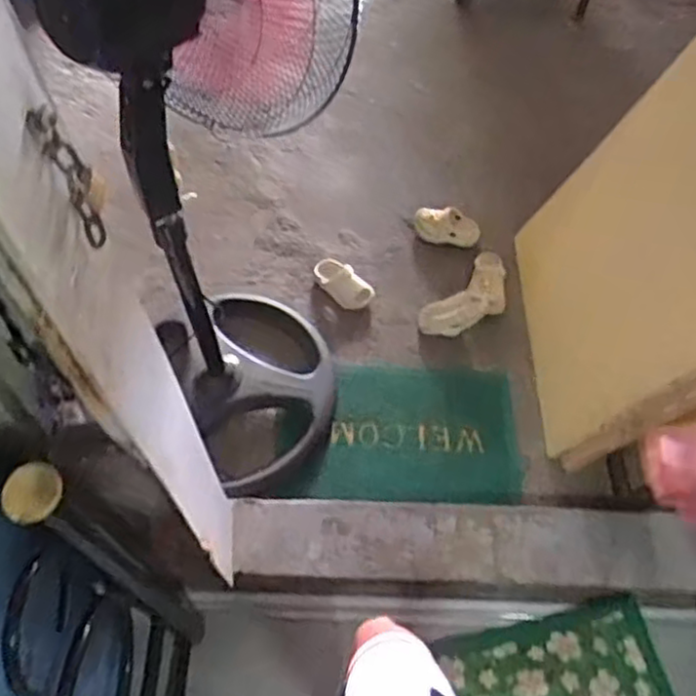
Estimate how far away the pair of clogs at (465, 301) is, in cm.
164.7
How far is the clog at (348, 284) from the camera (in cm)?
168.4
